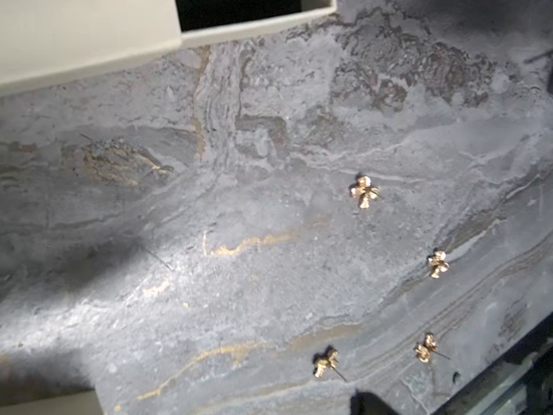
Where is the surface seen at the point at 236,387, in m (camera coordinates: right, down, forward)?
(-0.020, 0.077, 0.175)

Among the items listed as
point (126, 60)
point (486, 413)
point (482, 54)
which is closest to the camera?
point (126, 60)

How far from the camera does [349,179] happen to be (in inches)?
7.67

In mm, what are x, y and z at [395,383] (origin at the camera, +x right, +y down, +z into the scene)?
(65, 96, 247)

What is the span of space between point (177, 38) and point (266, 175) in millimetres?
78

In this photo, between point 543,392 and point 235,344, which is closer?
point 235,344

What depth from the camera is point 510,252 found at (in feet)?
0.97

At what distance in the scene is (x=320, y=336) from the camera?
20.2 centimetres

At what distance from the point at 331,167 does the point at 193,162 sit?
0.07 m

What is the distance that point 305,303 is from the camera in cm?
19.2

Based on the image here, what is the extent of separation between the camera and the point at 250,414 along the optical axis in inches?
7.18

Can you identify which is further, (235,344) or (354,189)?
(354,189)

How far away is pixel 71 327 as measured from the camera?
123mm

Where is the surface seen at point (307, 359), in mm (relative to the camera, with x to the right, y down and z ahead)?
(13, 71, 199)

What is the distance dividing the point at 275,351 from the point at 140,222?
9.2 centimetres

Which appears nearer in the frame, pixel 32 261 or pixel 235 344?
pixel 32 261

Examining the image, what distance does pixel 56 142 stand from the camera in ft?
0.36

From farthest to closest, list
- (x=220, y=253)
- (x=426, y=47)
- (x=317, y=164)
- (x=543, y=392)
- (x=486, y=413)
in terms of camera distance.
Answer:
(x=543, y=392)
(x=486, y=413)
(x=426, y=47)
(x=317, y=164)
(x=220, y=253)

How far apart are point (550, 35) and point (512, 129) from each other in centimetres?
5.7

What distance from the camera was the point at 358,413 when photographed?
0.341ft

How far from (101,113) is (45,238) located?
0.04 m

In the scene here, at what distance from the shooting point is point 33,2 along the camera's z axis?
7.3 centimetres

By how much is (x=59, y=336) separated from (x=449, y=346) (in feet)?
0.78
